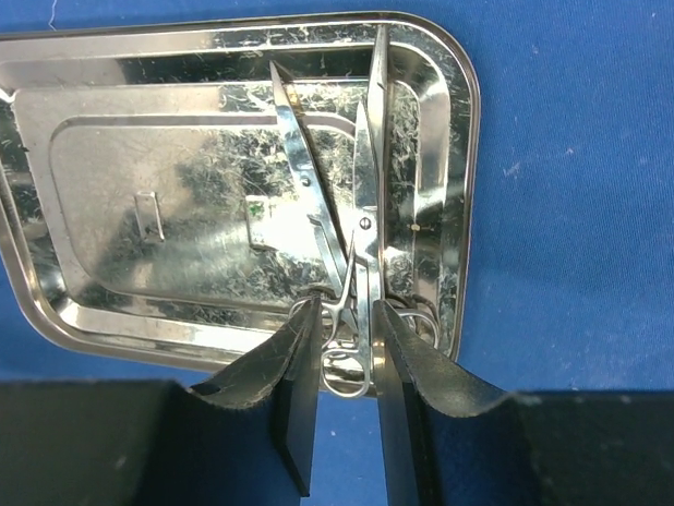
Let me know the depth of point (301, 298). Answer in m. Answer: 0.201 m
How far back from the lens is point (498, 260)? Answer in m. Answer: 0.176 m
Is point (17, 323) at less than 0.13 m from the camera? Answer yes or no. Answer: no
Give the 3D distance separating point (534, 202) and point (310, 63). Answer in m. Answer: 0.103 m
